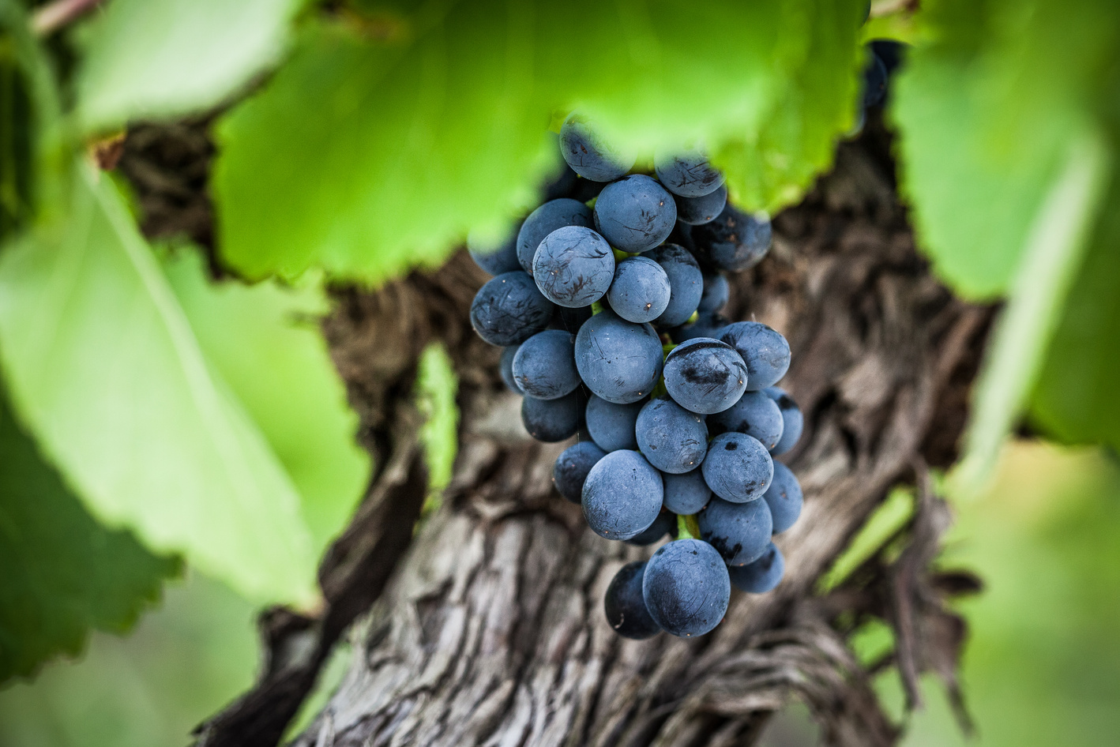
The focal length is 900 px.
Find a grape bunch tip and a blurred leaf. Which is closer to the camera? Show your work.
Grape bunch tip: pixel (651, 377), depth: about 15.7 cm
Blurred leaf: pixel (1033, 308), depth: about 11.8 cm
Depths: 11.8 < 15.7
Closer to the camera: blurred leaf
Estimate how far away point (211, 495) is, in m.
0.157
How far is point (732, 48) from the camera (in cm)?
12.0
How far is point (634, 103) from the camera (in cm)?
11.8
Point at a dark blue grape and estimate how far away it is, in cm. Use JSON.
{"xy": [686, 587], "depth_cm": 15.2}
